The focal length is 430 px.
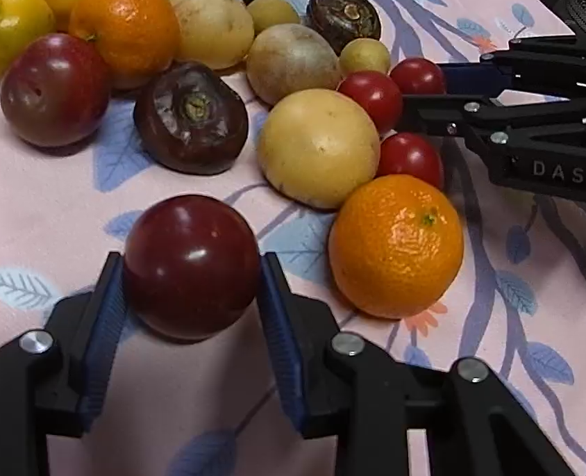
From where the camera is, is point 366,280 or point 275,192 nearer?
point 366,280

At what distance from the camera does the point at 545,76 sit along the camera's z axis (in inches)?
7.18

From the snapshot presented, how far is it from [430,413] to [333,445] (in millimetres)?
55

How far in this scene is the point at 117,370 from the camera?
11.1 centimetres

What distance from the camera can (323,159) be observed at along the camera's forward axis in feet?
0.458

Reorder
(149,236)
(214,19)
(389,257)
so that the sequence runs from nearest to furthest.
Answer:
(149,236), (389,257), (214,19)

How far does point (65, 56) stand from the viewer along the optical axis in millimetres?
112

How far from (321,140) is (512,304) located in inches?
4.53

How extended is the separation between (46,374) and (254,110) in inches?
5.36

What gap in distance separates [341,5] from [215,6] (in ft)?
0.267

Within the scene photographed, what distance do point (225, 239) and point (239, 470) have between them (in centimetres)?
6.8

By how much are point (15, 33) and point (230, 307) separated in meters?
0.122

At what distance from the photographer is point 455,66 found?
0.196 m

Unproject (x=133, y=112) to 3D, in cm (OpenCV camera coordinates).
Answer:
(-5.6, -4.4, 13.9)

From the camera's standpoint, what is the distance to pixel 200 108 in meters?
0.142

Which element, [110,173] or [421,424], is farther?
[110,173]

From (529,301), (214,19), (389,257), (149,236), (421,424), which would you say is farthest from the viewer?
(529,301)

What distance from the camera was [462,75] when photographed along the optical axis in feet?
0.640

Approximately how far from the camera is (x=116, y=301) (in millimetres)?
100

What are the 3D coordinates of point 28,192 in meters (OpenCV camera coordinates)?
(-0.087, -0.012, 0.121)

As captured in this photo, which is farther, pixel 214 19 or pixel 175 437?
pixel 214 19

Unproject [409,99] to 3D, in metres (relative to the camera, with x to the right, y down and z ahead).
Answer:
(0.056, -0.060, 0.185)

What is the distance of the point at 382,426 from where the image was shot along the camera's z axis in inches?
2.58
